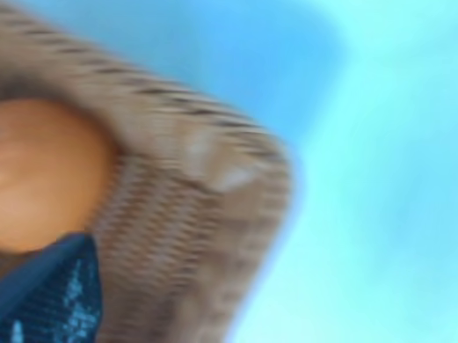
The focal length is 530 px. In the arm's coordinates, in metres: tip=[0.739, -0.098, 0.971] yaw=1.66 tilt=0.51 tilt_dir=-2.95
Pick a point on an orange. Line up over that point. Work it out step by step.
Orange: at (44, 171)
Where the gripper would land: (294, 217)
Error right in the image: about -0.121 m
Error up in the image: about 0.027 m
Image right, in the arm's axes = (cos(yaw), sin(yaw)) = (cos(1.66), sin(1.66)) = (-0.089, 0.996)
Image up, in the arm's axes = (-sin(yaw), cos(yaw)) = (-0.996, -0.089)
Move = error right * image right + error up * image up = -0.121 * (-0.089, 0.996) + 0.027 * (-0.996, -0.089) = (-0.016, -0.123) m
Target = tip + move = (0.739, -0.098) + (-0.016, -0.123) = (0.723, -0.221) m
Length of the move = sqrt((-0.016)^2 + (-0.123)^2) = 0.124 m
Lined up before moving (within 0.02 m)? 0.124 >= 0.02, so no
